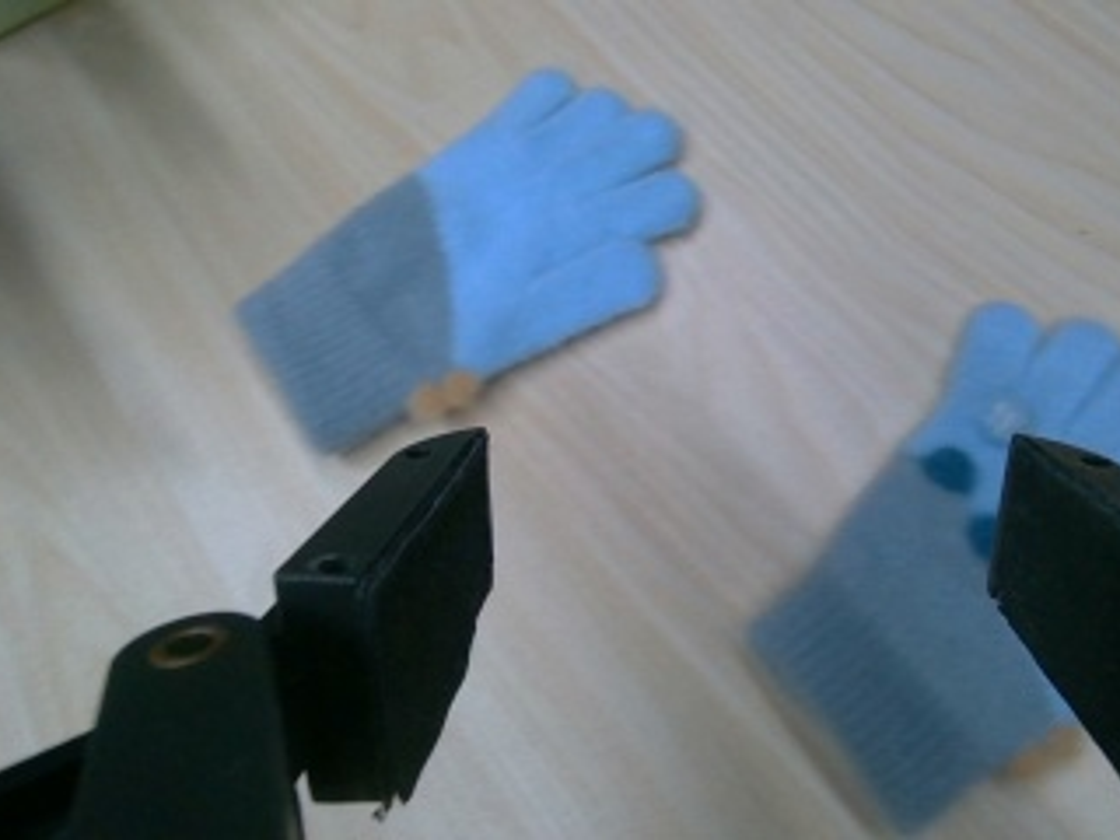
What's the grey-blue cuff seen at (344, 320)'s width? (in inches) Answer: 2.1 inches
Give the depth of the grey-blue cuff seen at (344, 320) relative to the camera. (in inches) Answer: 8.2 inches
